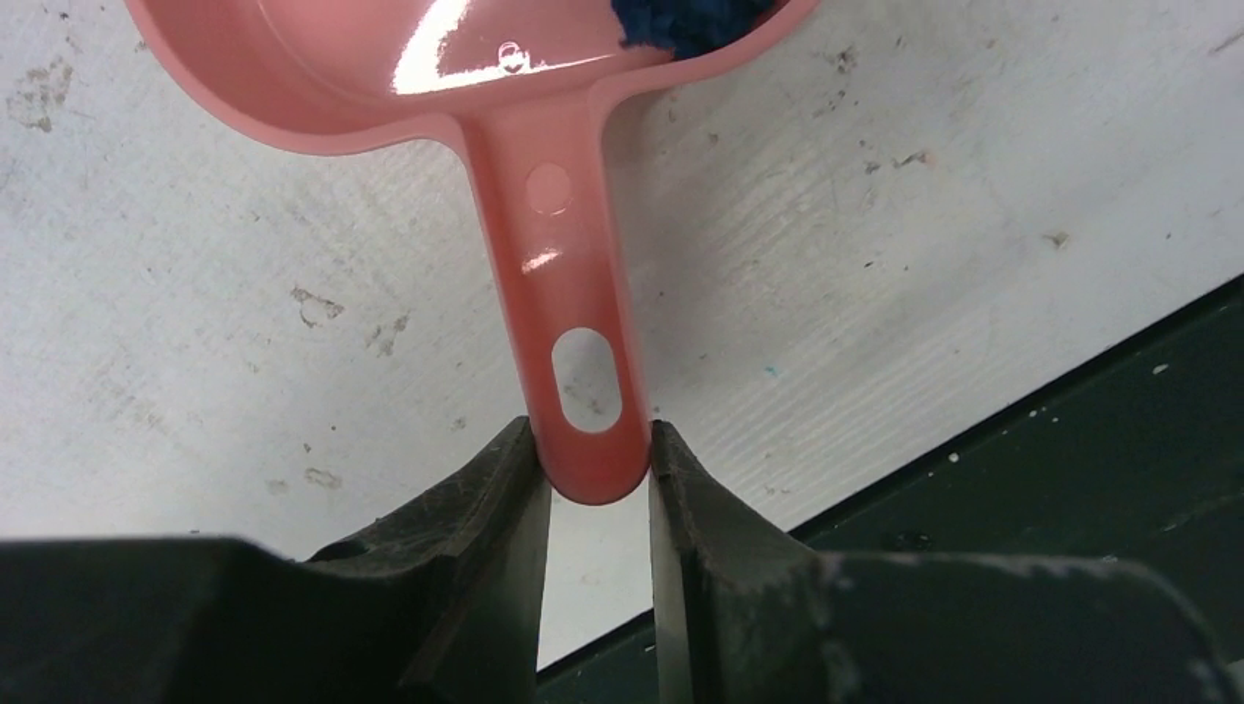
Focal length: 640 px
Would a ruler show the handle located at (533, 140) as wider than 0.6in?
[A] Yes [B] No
A
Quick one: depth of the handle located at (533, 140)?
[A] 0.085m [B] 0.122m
B
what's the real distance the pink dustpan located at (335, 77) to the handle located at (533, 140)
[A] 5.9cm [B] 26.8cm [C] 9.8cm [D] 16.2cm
A
